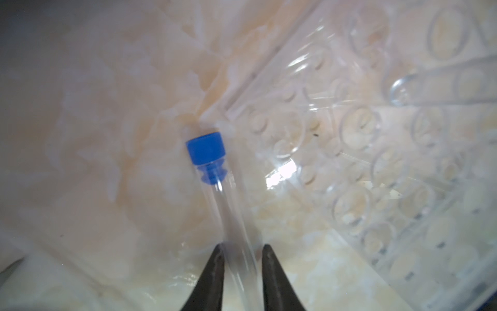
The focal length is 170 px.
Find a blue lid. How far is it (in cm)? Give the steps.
Position in the image: (206, 147)
Edge pixels: (189, 154), (223, 144)
Size in the image = sqrt((223 - 189)**2 + (154 - 144)**2) = 35 px
Actual size ~ 1.6 cm
Distance = focal length * actual size / size in the image = 170 * 1.6 / 35 = 7.8 cm
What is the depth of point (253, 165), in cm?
9.0
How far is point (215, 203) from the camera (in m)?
0.09
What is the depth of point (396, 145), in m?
0.10
